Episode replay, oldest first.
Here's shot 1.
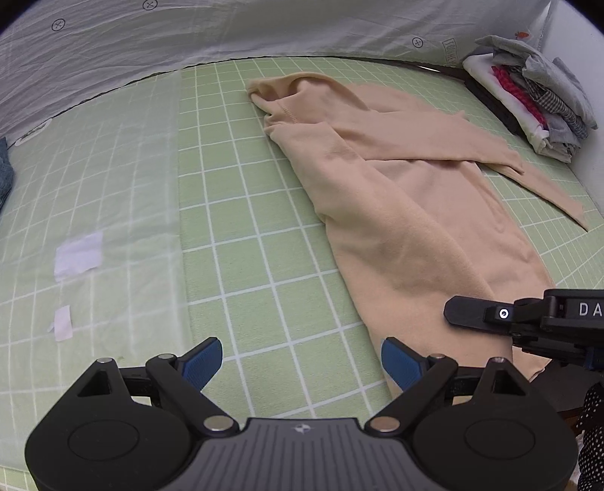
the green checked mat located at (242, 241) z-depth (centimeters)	23
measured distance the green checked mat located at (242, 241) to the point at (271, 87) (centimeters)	21
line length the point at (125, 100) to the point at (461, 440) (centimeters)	54
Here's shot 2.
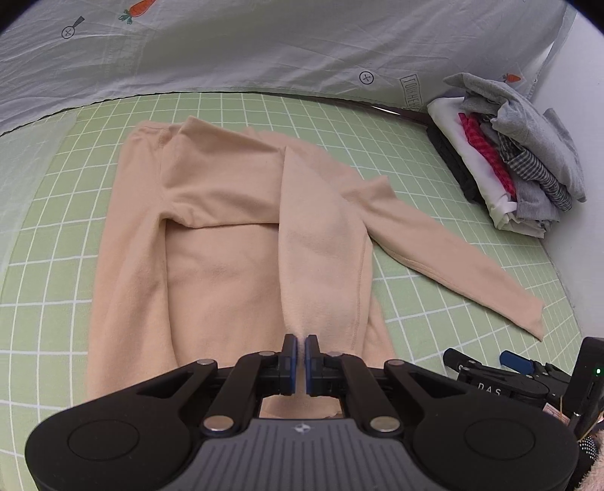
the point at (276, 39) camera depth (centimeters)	37
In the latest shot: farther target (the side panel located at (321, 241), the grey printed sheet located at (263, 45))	grey printed sheet
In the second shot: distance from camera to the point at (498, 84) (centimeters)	30
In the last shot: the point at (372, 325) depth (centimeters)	25
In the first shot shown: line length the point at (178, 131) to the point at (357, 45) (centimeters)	46
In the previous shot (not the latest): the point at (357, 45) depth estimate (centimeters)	46
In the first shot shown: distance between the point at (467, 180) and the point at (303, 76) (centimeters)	24
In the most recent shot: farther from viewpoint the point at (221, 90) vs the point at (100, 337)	point at (221, 90)
